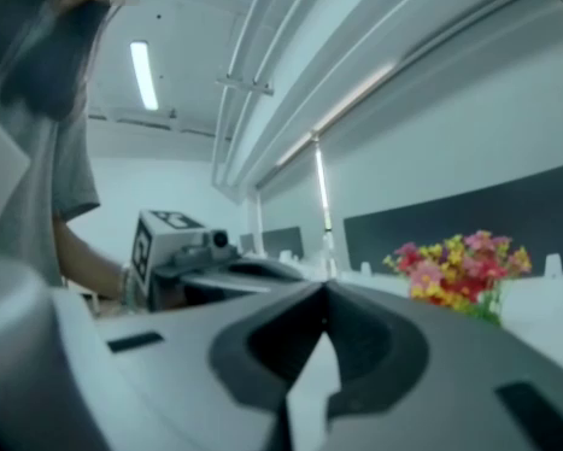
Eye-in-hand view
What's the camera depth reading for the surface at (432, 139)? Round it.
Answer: The surface at (432, 139) sits about 0.6 m away.
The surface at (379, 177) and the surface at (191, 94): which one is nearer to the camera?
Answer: That's the surface at (379, 177).
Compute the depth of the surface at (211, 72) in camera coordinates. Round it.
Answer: Roughly 2.1 m from the viewpoint.
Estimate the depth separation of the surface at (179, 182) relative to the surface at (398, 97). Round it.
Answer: 2.9 m, approximately.
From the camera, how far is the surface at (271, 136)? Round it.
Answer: That's 1.8 m.
